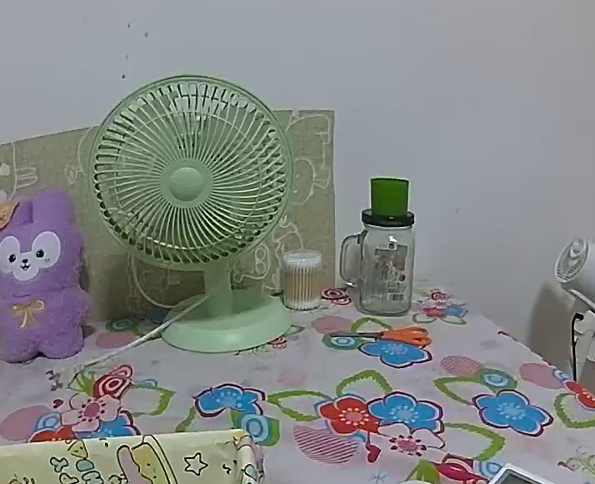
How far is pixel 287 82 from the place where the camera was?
741 millimetres

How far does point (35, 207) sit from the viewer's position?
24.96 inches

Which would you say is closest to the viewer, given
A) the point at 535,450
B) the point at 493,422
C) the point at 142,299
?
the point at 535,450

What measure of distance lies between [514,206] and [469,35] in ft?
1.067

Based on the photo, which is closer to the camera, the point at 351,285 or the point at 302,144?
the point at 302,144

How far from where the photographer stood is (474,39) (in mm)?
812

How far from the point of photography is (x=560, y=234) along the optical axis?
3.149 ft

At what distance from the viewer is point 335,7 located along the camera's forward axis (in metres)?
0.735

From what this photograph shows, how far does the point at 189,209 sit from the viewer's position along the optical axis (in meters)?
0.518

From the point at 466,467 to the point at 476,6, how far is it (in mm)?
760

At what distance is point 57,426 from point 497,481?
0.414 metres

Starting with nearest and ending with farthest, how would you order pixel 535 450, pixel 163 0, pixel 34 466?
pixel 34 466 → pixel 535 450 → pixel 163 0

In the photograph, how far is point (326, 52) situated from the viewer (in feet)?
2.451

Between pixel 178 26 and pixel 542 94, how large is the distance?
2.114ft

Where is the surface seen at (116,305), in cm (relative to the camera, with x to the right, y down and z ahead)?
(-26.8, 8.5, 72.6)

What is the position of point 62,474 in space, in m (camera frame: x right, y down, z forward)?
(-0.146, 0.135, 0.267)

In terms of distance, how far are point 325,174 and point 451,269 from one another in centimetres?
29.3

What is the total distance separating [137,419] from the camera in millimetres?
457

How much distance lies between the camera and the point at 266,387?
1.699 ft

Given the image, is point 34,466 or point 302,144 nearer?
point 34,466

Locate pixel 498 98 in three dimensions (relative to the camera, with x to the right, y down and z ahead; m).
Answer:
(0.351, -0.277, 0.850)

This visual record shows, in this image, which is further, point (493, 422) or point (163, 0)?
point (163, 0)

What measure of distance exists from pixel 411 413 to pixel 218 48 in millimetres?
548
